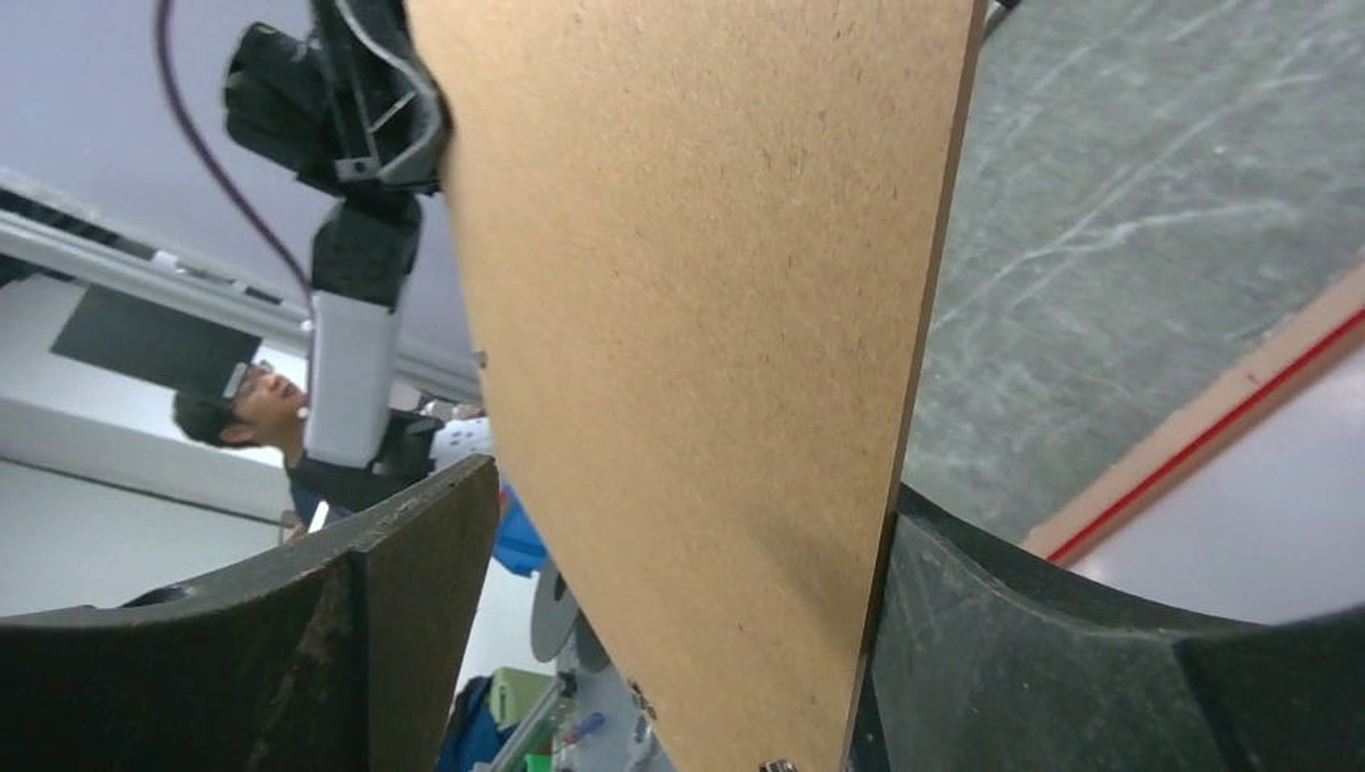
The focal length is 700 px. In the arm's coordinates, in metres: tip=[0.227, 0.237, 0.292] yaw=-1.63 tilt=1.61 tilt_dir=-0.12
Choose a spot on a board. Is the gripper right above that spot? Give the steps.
Board: pixel (699, 169)
Spot straight below the gripper: (1341, 716)
Gap right in the image: about 0.048 m (measured parallel to the ground, though from here the point appears left of the landing spot)
Gap up in the image: about 0.032 m
Image right, in the arm's axes = (cos(yaw), sin(yaw)) = (cos(-1.63), sin(-1.63)) = (-0.059, -0.998)
Image up, in the arm's axes = (-sin(yaw), cos(yaw)) = (0.998, -0.059)
Move = gap right * image right + gap up * image up = 0.048 * (-0.059, -0.998) + 0.032 * (0.998, -0.059) = (0.029, -0.050) m
Target = tip + move = (0.227, 0.237) + (0.029, -0.050) = (0.256, 0.187) m
Distance to move = sqrt(0.029^2 + (-0.050)^2) = 0.058 m
Lined up (within 0.02 m)? 0.058 >= 0.02, so no
